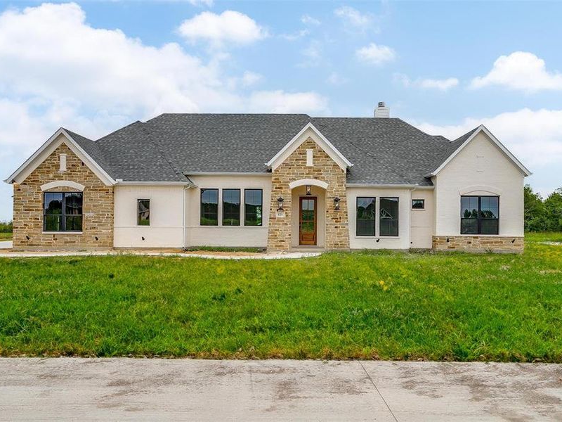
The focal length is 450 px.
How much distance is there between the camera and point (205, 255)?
1757 centimetres

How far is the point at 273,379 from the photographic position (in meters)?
5.50

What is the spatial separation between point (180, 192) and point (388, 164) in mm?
10227

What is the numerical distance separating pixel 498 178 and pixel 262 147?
446 inches

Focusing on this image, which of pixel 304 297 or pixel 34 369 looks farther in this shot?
pixel 304 297

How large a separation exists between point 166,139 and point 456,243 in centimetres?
1542

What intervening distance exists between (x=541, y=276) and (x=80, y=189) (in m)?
17.6

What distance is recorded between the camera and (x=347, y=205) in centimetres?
2070

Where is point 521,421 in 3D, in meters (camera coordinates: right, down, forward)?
(2.41, 2.11, 4.58)

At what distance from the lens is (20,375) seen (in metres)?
5.53

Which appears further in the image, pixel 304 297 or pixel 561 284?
pixel 561 284

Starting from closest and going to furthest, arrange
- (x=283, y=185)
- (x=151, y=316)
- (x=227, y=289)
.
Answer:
(x=151, y=316)
(x=227, y=289)
(x=283, y=185)

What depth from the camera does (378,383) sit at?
17.9 feet

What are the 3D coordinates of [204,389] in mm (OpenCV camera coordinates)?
(-883, 2067, 5159)

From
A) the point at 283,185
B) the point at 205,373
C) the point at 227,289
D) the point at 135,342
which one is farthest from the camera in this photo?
the point at 283,185

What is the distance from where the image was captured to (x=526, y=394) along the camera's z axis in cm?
525

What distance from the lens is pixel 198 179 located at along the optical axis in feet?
69.3

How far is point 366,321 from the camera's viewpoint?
7.94 metres

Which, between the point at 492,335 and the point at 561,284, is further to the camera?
the point at 561,284

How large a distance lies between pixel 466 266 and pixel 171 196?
12401 millimetres

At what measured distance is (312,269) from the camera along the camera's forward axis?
12.9m

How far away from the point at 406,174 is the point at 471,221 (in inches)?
144

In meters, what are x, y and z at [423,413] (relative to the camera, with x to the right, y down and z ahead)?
(1.48, 2.10, 4.72)
